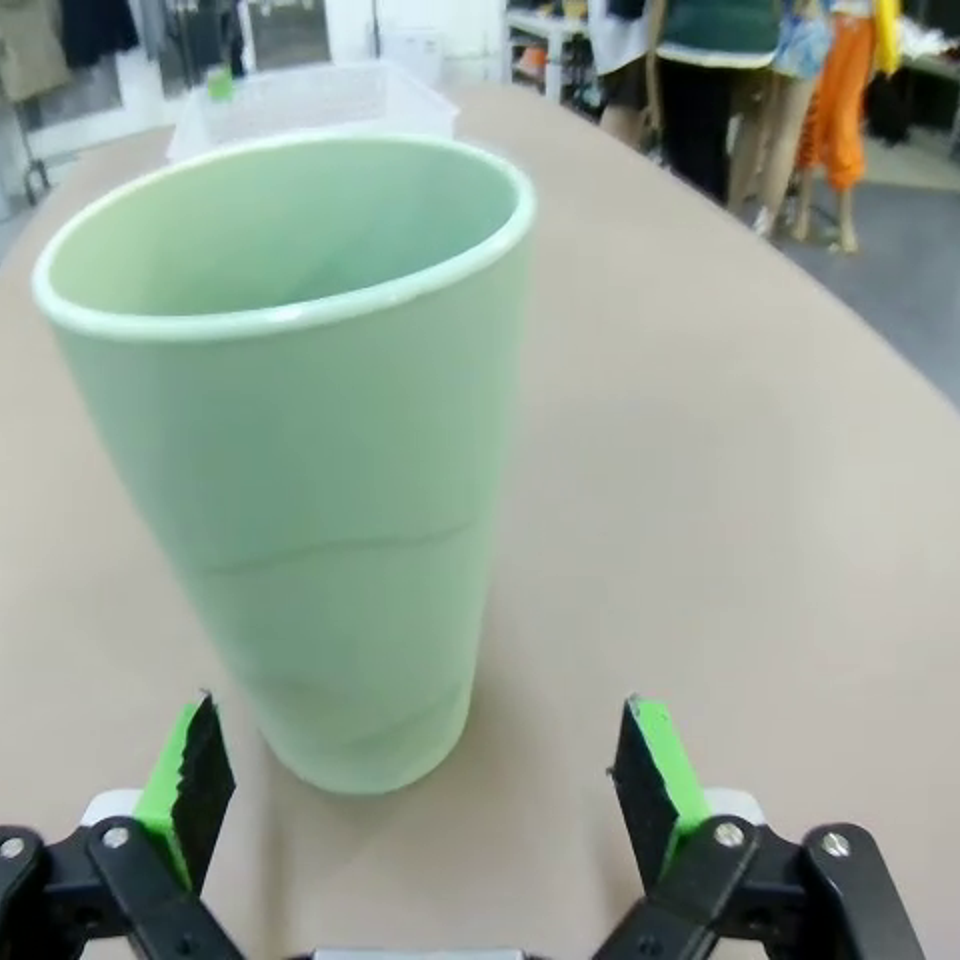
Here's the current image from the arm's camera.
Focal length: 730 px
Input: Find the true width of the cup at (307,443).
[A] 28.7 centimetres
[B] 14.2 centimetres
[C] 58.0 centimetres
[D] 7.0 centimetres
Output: D
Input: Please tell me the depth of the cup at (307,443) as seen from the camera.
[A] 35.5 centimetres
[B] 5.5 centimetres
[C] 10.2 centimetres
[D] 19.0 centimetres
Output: C
